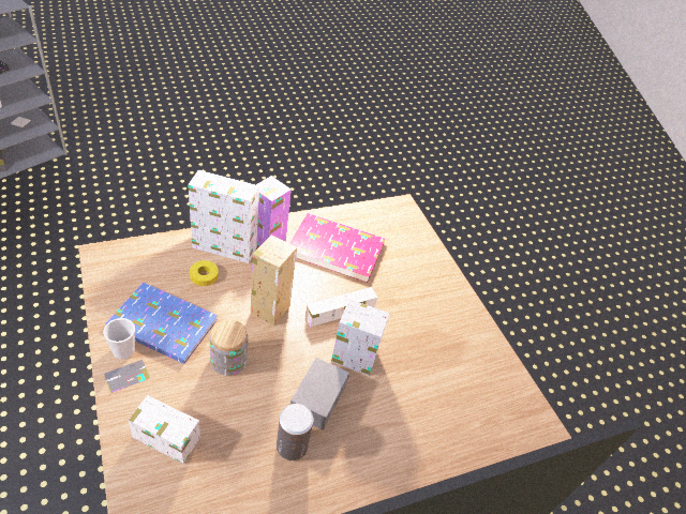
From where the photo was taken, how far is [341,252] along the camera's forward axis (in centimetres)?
160.8

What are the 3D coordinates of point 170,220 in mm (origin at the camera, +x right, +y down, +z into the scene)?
(-814, -175, 2771)

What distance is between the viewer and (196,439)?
1193 millimetres

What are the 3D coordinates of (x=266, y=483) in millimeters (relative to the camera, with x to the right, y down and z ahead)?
(-152, 450, 1169)

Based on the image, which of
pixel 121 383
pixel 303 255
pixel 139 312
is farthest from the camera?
pixel 303 255

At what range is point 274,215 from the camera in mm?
1516

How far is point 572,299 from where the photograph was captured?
109.32 inches

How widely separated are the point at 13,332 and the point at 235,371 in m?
1.39

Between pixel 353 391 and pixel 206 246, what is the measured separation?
553mm

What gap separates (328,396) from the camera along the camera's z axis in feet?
4.13

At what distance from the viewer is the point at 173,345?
52.69 inches

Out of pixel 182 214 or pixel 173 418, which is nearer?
pixel 173 418

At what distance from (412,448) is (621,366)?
163.7 cm

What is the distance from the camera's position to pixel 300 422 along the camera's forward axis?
1137mm

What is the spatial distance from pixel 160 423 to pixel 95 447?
40.02 inches

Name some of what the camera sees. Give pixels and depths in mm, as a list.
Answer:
- book (337,246): 1620 mm
- cup (120,333): 1318 mm
- can (294,432): 1123 mm
- box (359,336): 1290 mm

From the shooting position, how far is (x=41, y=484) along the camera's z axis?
1871mm

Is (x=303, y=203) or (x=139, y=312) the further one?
(x=303, y=203)
